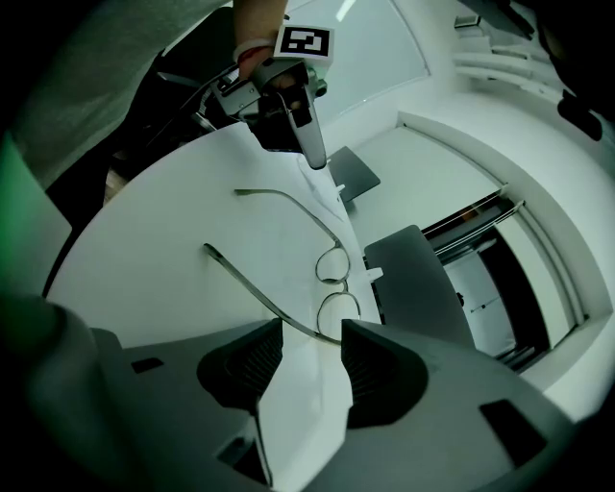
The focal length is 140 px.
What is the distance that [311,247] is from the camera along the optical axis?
257 millimetres

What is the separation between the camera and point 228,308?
0.10 m

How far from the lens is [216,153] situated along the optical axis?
0.486 feet

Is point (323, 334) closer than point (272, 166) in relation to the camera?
Yes

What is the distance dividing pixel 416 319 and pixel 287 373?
1.476ft

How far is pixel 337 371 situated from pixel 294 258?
0.17 metres

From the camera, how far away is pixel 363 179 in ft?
2.80

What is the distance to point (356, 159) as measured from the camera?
102.0 cm

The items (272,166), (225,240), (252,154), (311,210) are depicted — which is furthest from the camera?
(311,210)

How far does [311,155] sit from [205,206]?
0.433 ft

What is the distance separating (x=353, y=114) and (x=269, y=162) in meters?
1.70

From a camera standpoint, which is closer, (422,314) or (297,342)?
(297,342)

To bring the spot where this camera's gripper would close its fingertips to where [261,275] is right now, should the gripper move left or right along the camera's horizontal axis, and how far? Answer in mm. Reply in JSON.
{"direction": "left", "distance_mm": 42}

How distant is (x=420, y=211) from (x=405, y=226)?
0.14m

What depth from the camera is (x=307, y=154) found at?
0.524 ft

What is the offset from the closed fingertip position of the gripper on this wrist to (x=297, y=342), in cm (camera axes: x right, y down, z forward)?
(-0.7, 4.9, 3.3)

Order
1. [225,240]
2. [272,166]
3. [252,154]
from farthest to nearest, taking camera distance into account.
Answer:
1. [272,166]
2. [252,154]
3. [225,240]

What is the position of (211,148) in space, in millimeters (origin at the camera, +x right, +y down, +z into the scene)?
(-125, -125, 143)

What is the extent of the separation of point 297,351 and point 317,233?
0.22m

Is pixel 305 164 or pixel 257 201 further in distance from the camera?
pixel 305 164

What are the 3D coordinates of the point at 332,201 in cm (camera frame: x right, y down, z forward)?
(10.0, -19.9, 61.4)

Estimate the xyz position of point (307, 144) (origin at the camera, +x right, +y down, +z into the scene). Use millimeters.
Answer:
(-2, -121, 151)

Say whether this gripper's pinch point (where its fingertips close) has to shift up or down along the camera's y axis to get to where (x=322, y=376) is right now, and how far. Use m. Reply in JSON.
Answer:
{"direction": "down", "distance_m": 0.102}

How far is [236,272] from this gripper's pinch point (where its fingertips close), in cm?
6.7

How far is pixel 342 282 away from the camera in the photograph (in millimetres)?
307

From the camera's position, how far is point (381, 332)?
0.06 metres

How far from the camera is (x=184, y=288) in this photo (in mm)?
78
